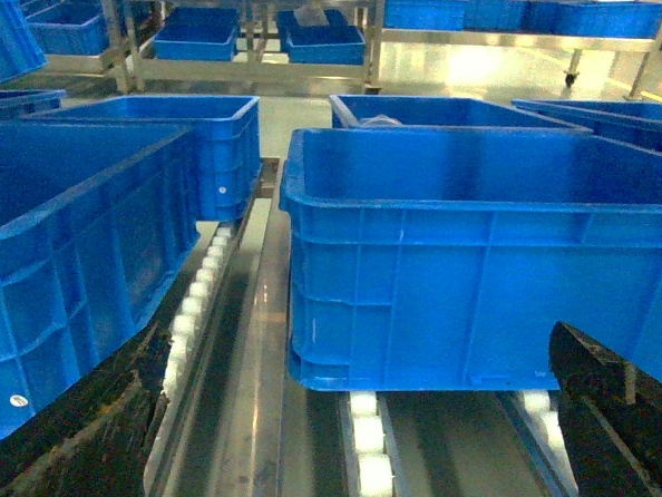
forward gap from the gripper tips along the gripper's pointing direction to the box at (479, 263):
185mm
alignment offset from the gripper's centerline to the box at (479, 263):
Right: 101mm and down: 104mm
